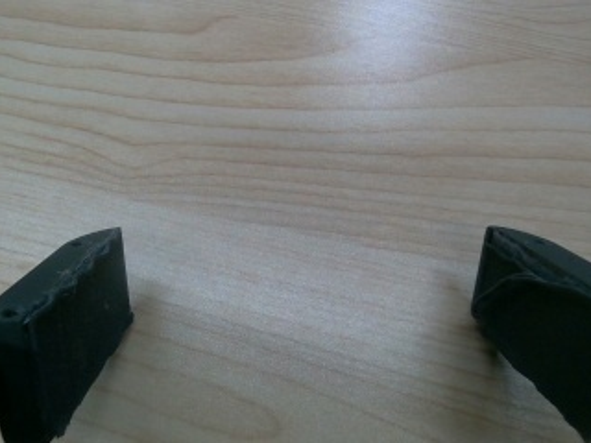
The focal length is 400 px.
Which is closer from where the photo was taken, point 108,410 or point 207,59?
point 108,410

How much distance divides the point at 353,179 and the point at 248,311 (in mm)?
50

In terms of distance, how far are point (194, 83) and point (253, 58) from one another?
24 mm

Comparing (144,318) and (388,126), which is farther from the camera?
(388,126)

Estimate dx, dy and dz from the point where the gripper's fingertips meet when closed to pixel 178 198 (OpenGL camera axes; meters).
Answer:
(-0.035, 0.013, -0.001)

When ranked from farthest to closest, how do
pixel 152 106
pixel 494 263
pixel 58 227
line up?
pixel 152 106 → pixel 58 227 → pixel 494 263

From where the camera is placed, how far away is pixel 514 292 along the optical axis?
0.264 ft

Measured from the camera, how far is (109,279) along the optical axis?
2.82 inches

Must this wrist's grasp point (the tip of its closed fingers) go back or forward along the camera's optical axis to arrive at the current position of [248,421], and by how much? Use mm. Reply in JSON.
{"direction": "back", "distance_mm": 23}

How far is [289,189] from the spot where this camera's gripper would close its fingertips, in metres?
0.017

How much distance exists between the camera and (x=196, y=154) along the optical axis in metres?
0.122

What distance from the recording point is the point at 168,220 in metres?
0.111

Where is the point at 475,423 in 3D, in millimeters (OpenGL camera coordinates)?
(40, -46, -93)

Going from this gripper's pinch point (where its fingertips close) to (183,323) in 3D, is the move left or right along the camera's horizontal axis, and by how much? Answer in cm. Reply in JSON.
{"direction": "left", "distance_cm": 2.9}

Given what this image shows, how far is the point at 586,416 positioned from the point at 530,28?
144mm

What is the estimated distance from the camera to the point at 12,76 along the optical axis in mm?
133

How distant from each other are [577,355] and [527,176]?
0.071m

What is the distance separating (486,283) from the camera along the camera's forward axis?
3.51 inches

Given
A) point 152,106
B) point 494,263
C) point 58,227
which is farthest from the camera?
point 152,106

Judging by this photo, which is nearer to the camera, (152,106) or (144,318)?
(144,318)

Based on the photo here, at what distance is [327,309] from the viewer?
103mm

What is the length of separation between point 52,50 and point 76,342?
0.127 m

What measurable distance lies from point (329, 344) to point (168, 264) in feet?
0.151

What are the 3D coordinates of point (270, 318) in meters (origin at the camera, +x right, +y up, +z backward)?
(-0.006, -0.024, -0.100)

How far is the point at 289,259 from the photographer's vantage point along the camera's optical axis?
0.108m

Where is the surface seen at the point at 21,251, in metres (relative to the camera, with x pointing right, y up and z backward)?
(-0.074, -0.008, -0.103)

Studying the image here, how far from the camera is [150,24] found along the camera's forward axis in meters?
0.149
